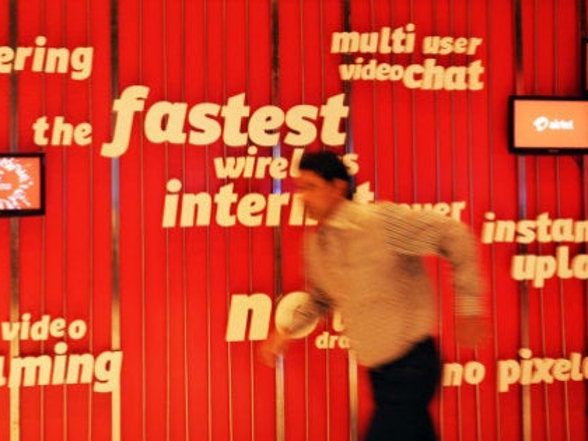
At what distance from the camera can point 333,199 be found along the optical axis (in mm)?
2286

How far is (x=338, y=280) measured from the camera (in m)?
2.31

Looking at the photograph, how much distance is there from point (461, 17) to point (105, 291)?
2688mm

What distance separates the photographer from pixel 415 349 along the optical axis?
2.22 metres

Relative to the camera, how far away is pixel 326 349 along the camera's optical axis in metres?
3.96

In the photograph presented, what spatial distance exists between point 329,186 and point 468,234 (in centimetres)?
51

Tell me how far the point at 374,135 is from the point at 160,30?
55.1 inches

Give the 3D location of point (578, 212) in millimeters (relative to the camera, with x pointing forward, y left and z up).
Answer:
(4232, -1752, 52)

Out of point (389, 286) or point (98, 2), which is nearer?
point (389, 286)

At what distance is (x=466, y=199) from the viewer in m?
4.09

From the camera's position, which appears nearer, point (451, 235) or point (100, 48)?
point (451, 235)

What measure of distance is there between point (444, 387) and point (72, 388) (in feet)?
7.22

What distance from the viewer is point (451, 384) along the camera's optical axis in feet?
13.4

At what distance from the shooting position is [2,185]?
3.54 meters

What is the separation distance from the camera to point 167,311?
3.82 m

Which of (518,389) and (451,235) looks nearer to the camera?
(451,235)

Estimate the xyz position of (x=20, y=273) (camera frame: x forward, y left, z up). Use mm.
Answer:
(3688, 1546, -301)

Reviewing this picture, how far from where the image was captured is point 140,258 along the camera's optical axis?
3.79m

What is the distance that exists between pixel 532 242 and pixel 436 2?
1579 mm

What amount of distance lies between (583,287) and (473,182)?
95 centimetres

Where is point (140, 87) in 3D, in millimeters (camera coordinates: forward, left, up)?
(3774, 877, 761)
